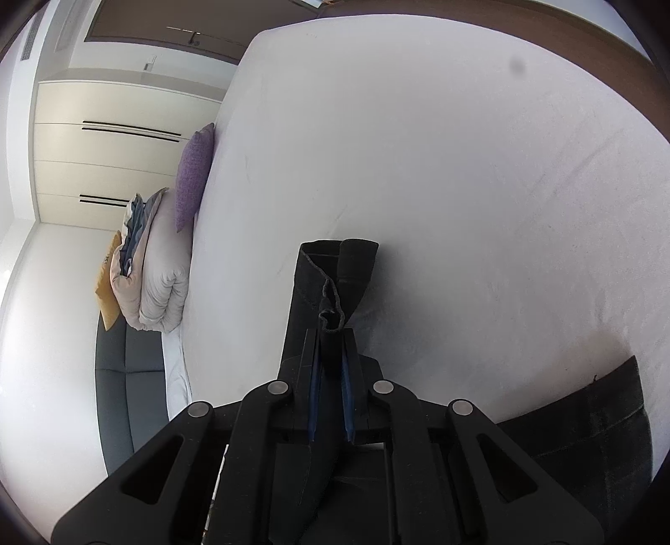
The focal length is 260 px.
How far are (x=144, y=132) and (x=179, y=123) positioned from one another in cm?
38.0

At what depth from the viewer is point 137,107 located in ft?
4.989

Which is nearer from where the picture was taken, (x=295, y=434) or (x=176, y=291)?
(x=295, y=434)

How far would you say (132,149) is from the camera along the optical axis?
1838mm

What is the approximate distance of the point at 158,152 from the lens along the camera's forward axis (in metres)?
2.013

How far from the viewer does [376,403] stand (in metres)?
0.072

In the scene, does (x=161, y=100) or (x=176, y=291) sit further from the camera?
(x=161, y=100)

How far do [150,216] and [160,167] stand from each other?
1.647 metres

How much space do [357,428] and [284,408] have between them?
0.024m

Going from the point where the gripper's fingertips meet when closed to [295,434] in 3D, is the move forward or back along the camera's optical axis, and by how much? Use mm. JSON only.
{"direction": "back", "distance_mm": 65}

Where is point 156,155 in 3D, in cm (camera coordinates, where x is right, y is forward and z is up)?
(-176.6, 203.1, 120.7)

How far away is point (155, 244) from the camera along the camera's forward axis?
98.9 cm

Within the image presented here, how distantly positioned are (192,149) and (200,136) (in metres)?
0.059

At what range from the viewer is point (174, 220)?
1.090 metres

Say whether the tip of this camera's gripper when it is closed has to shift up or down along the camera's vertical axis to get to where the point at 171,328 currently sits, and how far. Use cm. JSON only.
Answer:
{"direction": "down", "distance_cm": 28.9}

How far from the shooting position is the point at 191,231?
1119 mm

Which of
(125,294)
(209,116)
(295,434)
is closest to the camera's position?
(295,434)

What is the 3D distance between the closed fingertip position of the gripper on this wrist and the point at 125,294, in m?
1.203

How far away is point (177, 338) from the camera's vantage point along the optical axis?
1416 mm

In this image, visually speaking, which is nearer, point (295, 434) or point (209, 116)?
point (295, 434)

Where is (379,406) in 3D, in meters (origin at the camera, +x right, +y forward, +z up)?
(0.017, 0.071, -0.042)

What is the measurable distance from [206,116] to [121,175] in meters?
1.189

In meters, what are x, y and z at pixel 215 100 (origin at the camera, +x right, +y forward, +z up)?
(-1.036, 1.835, 1.599)

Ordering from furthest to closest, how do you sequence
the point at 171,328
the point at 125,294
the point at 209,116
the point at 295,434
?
the point at 209,116 → the point at 171,328 → the point at 125,294 → the point at 295,434

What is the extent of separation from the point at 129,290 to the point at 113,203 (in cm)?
229.3

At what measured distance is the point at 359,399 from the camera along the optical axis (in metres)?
0.073

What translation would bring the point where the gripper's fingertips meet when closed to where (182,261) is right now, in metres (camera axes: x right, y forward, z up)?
(-0.632, 0.868, 0.084)
